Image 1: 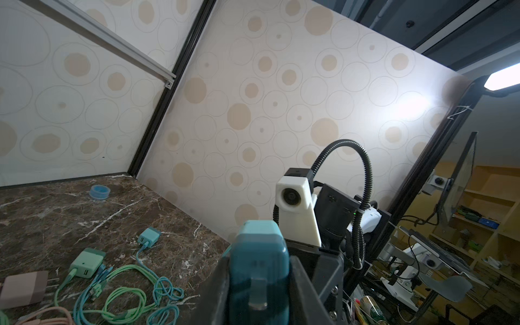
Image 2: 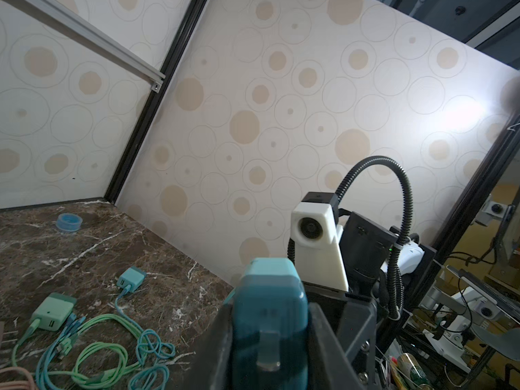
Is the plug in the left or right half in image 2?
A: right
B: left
B
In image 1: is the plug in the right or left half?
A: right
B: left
B
